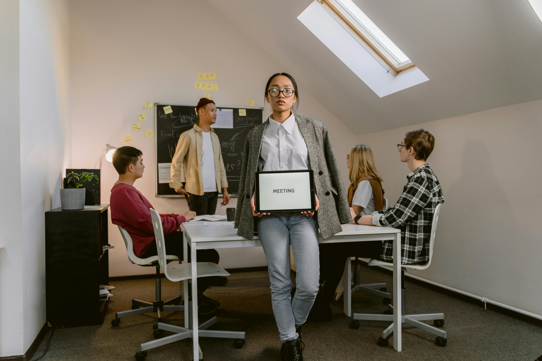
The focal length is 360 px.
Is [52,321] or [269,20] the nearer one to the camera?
[52,321]

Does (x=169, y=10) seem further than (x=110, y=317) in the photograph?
Yes

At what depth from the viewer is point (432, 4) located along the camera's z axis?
229 centimetres

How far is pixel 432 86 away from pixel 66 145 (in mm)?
3174

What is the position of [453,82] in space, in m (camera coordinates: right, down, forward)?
(1.37, -0.74, 2.71)

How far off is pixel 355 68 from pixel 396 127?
0.78 m

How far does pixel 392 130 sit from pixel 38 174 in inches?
125

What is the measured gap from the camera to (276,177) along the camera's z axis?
171 cm

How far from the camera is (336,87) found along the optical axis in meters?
3.83

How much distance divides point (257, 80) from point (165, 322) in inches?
109

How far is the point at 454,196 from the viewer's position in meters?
3.03

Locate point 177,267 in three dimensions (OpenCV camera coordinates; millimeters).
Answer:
(-575, 535, 2217)

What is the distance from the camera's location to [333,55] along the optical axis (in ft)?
11.1

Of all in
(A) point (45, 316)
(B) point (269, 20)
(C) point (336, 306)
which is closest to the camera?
(A) point (45, 316)

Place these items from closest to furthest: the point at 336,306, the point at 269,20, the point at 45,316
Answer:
the point at 45,316 < the point at 336,306 < the point at 269,20

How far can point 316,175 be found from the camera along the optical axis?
182 centimetres

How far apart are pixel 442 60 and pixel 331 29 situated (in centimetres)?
113

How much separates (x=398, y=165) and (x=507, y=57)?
1613 mm

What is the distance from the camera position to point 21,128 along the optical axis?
195 cm

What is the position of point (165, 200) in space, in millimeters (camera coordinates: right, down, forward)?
(-1126, 215, 3848)

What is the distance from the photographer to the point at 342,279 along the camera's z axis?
10.3 ft

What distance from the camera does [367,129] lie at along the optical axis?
421 centimetres
